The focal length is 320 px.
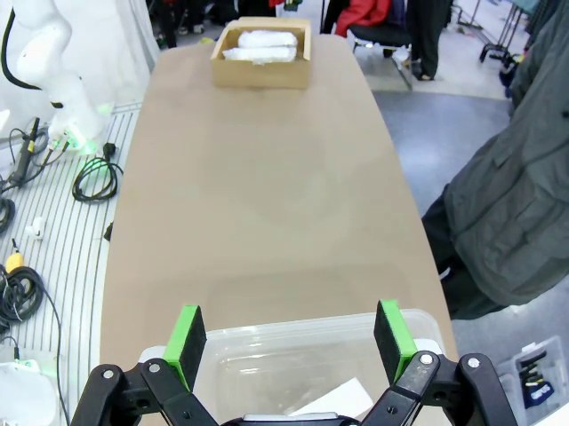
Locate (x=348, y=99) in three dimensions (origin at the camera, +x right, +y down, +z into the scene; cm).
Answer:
(15.6, -29.9, 75.9)

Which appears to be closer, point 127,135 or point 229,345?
point 229,345

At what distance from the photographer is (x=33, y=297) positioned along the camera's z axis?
62.0cm

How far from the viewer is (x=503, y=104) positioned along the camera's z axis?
2.28m

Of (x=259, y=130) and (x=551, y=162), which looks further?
(x=259, y=130)

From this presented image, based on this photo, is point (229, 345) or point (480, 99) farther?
point (480, 99)

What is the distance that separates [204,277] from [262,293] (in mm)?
104

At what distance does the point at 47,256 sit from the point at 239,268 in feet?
1.86

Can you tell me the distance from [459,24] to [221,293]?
14.184 feet

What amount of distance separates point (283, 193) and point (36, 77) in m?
0.68

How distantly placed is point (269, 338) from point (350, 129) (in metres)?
0.50

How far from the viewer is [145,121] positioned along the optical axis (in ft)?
2.40

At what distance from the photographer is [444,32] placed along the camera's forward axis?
115.08 inches

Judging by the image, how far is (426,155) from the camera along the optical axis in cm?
191.0

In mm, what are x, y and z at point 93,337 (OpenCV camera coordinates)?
(-419, 258, 592)

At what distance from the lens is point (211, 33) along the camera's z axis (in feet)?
8.38

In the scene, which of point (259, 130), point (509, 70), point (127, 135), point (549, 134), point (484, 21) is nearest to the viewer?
point (549, 134)

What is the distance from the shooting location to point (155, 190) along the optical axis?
62.2 cm

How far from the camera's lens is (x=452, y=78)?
7.877 feet

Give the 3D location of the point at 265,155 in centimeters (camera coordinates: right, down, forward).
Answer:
(-4.1, -13.3, 66.4)

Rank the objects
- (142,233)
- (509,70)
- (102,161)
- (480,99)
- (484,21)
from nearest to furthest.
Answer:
1. (142,233)
2. (102,161)
3. (480,99)
4. (509,70)
5. (484,21)

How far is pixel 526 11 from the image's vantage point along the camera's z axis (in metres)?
1.92

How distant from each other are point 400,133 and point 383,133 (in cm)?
146.1
